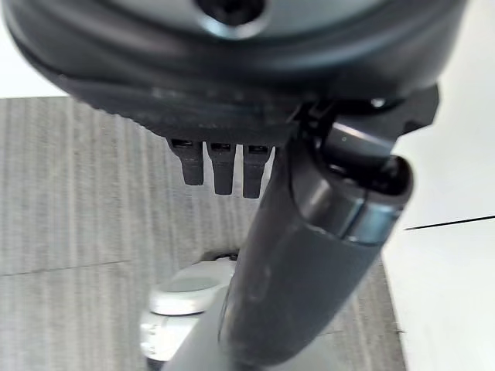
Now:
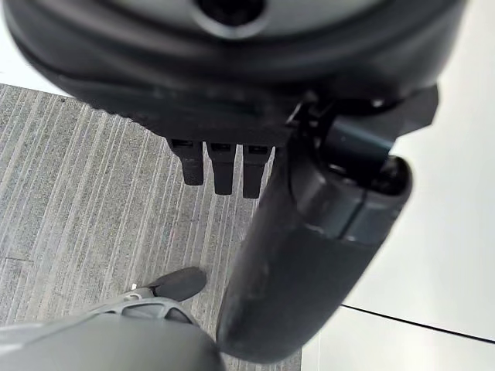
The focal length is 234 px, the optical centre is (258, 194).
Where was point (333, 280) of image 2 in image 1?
on the gripper
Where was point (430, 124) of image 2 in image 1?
on the gripper
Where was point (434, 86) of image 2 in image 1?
on the gripper
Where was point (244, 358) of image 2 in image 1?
on the gripper
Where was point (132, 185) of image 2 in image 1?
hidden
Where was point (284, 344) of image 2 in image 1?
on the gripper
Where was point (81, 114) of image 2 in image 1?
hidden
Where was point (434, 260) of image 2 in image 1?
out of view
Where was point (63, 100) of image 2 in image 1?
hidden
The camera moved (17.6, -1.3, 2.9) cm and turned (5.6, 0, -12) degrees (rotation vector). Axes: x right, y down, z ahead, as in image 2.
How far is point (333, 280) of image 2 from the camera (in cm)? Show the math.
Same point in image 1: it moves with the camera, so can't triangulate
Estimated depth ≈ 6.2 cm
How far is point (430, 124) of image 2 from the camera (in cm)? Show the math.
Same point in image 1: it moves with the camera, so can't triangulate
Estimated depth ≈ 5.9 cm
